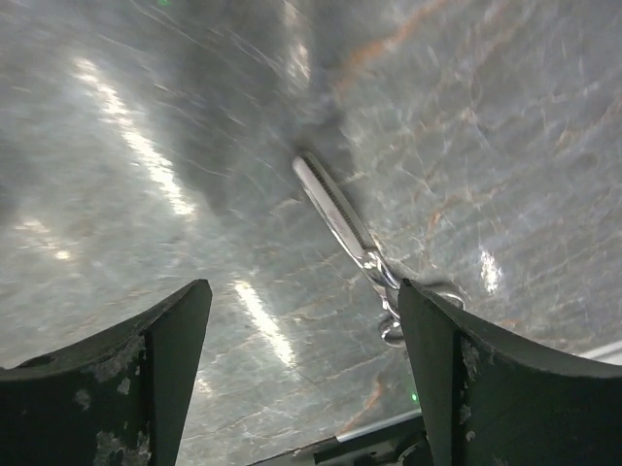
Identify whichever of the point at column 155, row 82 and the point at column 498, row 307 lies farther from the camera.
the point at column 498, row 307
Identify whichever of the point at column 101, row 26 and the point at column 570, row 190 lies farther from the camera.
the point at column 570, row 190
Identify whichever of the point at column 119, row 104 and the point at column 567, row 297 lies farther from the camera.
the point at column 567, row 297
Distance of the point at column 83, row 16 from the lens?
roughly 119 mm
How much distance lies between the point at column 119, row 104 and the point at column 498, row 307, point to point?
roughly 240 mm
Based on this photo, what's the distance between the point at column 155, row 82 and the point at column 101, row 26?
roughly 22 mm
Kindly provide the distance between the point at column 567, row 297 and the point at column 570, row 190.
roughly 93 mm
